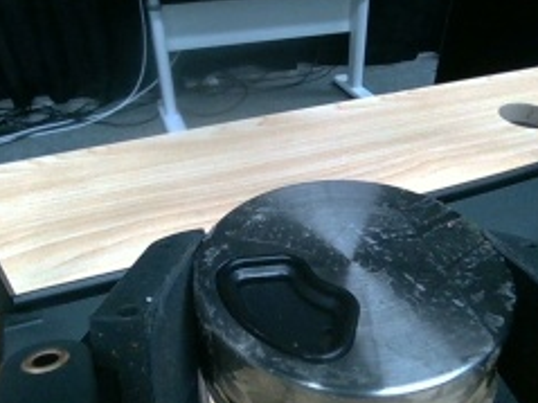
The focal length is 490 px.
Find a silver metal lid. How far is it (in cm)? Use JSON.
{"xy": [354, 289], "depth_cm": 7.8}
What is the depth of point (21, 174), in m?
0.286
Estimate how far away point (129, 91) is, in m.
1.967
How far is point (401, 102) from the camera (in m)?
0.379
